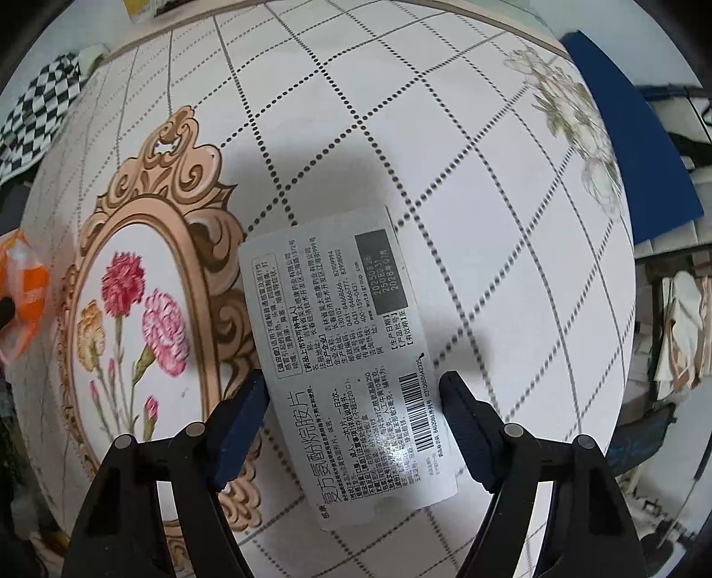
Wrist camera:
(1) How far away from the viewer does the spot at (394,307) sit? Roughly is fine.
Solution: 10 cm
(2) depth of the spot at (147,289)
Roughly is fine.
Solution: 11 cm
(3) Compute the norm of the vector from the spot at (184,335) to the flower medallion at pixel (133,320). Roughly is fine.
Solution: 4 cm
